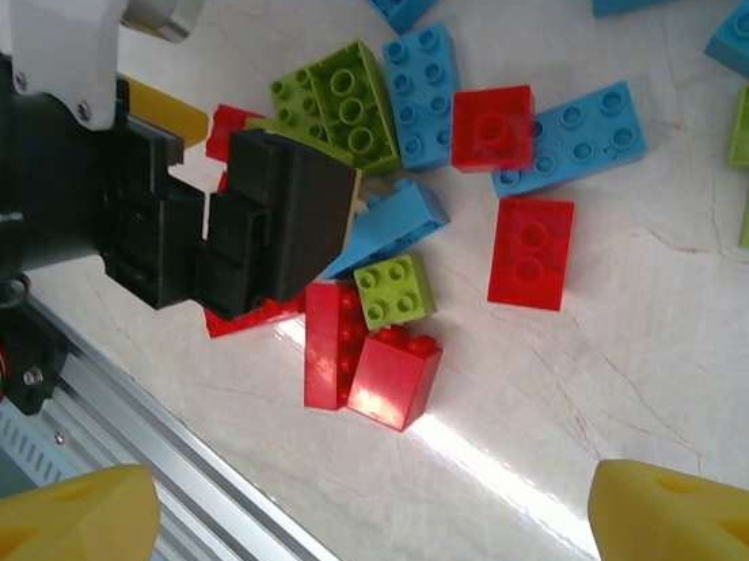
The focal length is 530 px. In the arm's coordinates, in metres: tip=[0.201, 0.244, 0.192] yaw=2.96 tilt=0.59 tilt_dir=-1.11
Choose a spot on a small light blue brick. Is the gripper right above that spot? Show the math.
Small light blue brick: at (418, 60)
Where the gripper would land: (510, 360)
Offset right in the picture ≈ -0.037 m
Offset up in the picture ≈ 0.147 m
Picture right, in the arm's axes = (cos(yaw), sin(yaw)) = (cos(2.96), sin(2.96)) = (-0.984, 0.181)
Picture up, in the arm's axes = (-sin(yaw), cos(yaw)) = (-0.181, -0.984)
Move = offset right × picture right + offset up × picture up = -0.037 × (-0.984, 0.181) + 0.147 × (-0.181, -0.984) = (0.010, -0.151) m
Target = tip + move = (0.201, 0.244) + (0.010, -0.151) = (0.211, 0.093) m
Distance to move = √(0.010² + (-0.151)²) = 0.151 m
Lined up (within 0.02 m)? 0.151 ≥ 0.02, so no
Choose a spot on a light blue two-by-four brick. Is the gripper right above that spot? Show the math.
Light blue two-by-four brick: at (398, 220)
Where the gripper would land: (510, 360)
Offset right in the picture ≈ -0.045 m
Offset up in the picture ≈ 0.069 m
Picture right, in the arm's axes = (cos(yaw), sin(yaw)) = (cos(2.96), sin(2.96)) = (-0.984, 0.181)
Picture up, in the arm's axes = (-sin(yaw), cos(yaw)) = (-0.181, -0.984)
Move = offset right × picture right + offset up × picture up = -0.045 × (-0.984, 0.181) + 0.069 × (-0.181, -0.984) = (0.032, -0.076) m
Target = tip + move = (0.201, 0.244) + (0.032, -0.076) = (0.233, 0.168) m
Distance to move = √(0.032² + (-0.076)²) = 0.082 m
Lined up (within 0.02 m)? 0.082 ≥ 0.02, so no
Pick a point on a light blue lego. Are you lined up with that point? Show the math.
Light blue lego: at (590, 134)
Where the gripper would land: (510, 360)
Offset right in the picture ≈ 0.038 m
Offset up in the picture ≈ 0.101 m
Picture right, in the arm's axes = (cos(yaw), sin(yaw)) = (cos(2.96), sin(2.96)) = (-0.984, 0.181)
Picture up, in the arm's axes = (-sin(yaw), cos(yaw)) = (-0.181, -0.984)
Move = offset right × picture right + offset up × picture up = 0.038 × (-0.984, 0.181) + 0.101 × (-0.181, -0.984) = (-0.056, -0.093) m
Target = tip + move = (0.201, 0.244) + (-0.056, -0.093) = (0.145, 0.151) m
Distance to move = √((-0.056)² + (-0.093)²) = 0.109 m
Lined up (within 0.02 m)? 0.109 ≥ 0.02, so no
